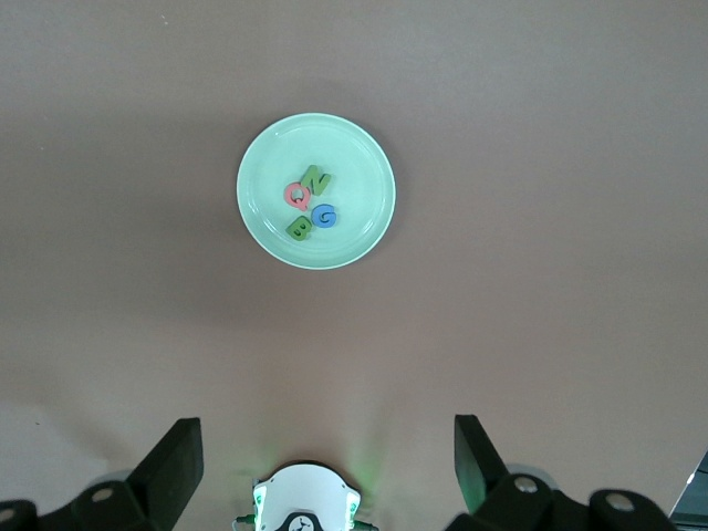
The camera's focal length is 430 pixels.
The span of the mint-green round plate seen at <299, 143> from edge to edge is 19.6 centimeters.
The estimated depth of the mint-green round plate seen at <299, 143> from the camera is 53.1 centimeters.
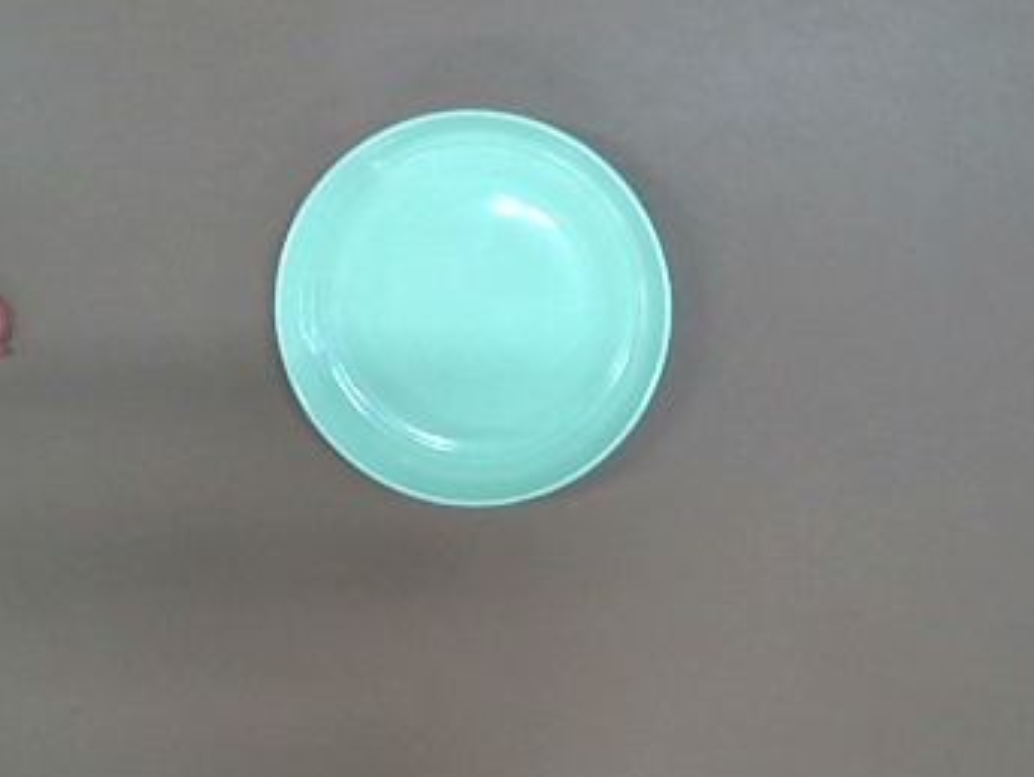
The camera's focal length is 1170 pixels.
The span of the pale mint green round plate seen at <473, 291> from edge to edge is 19.7 centimeters.
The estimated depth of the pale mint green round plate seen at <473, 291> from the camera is 60.4 centimeters.
